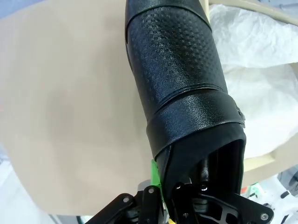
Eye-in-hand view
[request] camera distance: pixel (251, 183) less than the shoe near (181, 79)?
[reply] no
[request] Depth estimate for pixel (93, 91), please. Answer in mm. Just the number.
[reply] 328
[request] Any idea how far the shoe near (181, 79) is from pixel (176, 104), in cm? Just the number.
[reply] 1.7
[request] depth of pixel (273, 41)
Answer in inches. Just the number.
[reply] 9.5
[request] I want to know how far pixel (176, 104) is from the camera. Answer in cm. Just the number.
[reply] 9.9
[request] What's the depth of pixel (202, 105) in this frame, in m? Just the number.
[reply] 0.095
